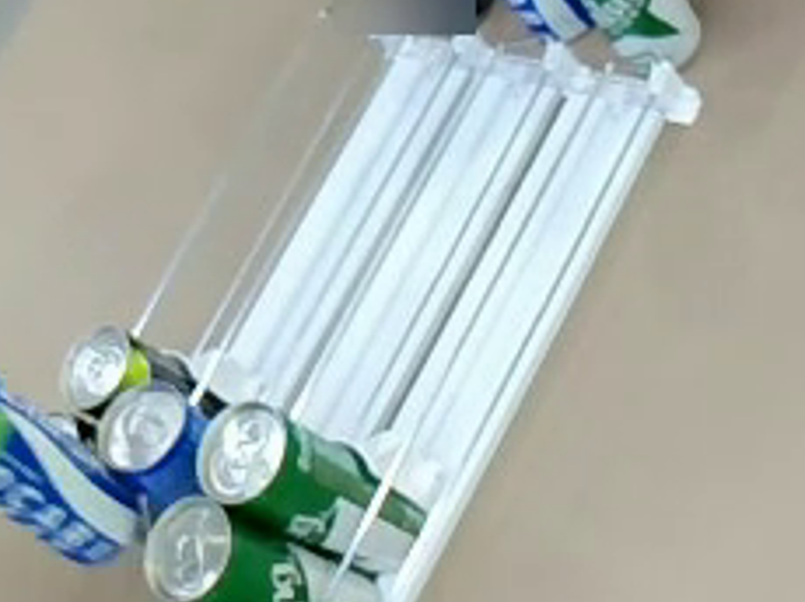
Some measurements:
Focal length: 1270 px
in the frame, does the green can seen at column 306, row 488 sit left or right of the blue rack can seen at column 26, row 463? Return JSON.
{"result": "right"}
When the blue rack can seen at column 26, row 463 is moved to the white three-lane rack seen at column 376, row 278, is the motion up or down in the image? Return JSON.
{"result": "up"}
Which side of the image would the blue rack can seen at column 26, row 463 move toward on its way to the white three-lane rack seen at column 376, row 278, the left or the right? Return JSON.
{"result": "right"}
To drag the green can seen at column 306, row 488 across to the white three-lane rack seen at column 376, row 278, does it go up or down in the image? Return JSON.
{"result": "up"}
